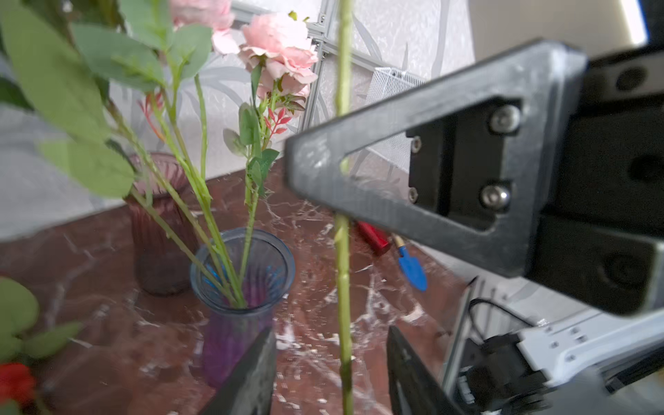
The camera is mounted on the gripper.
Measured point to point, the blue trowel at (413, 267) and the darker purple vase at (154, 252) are 564 millimetres apart.
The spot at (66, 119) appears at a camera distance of 130 millimetres.
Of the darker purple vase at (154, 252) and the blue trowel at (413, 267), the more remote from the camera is the blue trowel.
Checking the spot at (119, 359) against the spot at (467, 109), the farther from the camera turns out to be the spot at (119, 359).
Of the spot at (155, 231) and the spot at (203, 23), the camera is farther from the spot at (155, 231).
